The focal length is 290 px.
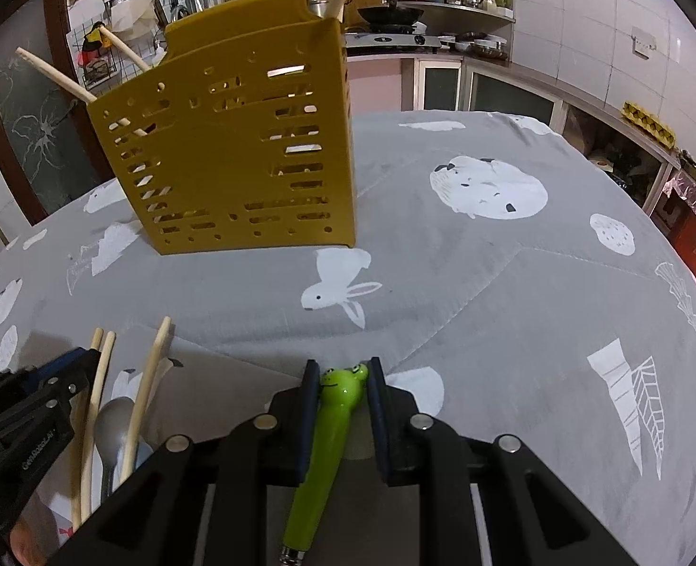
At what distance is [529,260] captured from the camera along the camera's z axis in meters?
0.162

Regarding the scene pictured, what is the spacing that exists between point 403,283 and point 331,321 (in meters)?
0.044

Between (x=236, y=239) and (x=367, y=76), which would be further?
(x=367, y=76)

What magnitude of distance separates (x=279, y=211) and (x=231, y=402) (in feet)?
0.350

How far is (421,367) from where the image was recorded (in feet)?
0.412

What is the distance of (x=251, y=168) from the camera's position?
0.463 feet

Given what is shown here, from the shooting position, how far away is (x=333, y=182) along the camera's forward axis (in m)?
0.149

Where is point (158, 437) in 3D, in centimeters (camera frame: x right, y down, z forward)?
(-9.2, 7.4, 10.5)

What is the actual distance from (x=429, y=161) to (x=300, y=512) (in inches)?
10.42

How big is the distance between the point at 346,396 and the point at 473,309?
8.2cm

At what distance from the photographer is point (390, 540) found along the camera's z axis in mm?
78

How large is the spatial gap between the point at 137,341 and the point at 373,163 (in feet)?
0.742

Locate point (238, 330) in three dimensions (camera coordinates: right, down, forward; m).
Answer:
(-0.057, 0.024, 0.143)

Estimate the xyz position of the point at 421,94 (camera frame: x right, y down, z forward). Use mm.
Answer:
(340, -864, 1108)

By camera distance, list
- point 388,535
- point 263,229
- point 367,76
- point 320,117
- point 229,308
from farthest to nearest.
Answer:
point 367,76
point 263,229
point 229,308
point 320,117
point 388,535

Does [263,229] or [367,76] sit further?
[367,76]

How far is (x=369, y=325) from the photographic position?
0.142m

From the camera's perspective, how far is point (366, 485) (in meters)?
0.094

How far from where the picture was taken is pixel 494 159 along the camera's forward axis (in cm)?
24.4

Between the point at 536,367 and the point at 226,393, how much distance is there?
0.150m

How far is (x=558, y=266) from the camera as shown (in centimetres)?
15.7

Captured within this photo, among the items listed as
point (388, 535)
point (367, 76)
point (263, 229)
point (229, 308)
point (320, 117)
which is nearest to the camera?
point (388, 535)

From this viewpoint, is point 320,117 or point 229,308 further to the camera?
point 229,308
